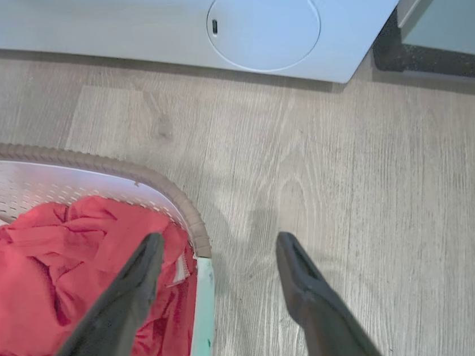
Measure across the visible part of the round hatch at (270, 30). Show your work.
Physical size ≈ 10.6 cm
Opposite edges: (209, 30), (320, 30)
Size in pixels = 320 - 209 = 111 px
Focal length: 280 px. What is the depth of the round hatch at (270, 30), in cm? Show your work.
Distance from the camera = focal length × physical size / size in pixels = 280 × 10.6 / 111 = 26.7 cm
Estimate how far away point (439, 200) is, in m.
0.326
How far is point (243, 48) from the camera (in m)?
0.295
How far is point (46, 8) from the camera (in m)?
0.279
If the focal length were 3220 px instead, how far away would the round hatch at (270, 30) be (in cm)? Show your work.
Distance from the camera = focal length × physical size / size in pixels = 3220 × 10.6 / 111 = 307.5 cm
